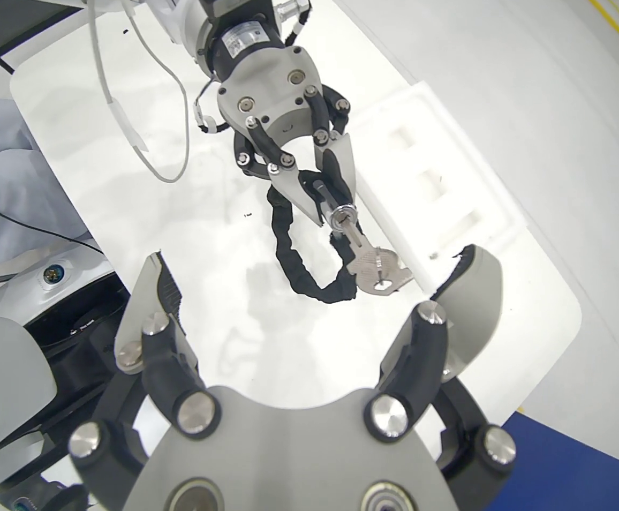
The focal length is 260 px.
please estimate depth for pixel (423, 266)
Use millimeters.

395 mm

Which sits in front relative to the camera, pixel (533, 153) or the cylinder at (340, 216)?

the cylinder at (340, 216)

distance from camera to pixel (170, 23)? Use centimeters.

18.3 cm

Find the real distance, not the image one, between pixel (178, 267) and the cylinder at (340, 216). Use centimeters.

31.3 cm

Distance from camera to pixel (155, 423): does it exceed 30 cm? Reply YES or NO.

YES

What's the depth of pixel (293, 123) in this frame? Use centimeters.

18.1 cm

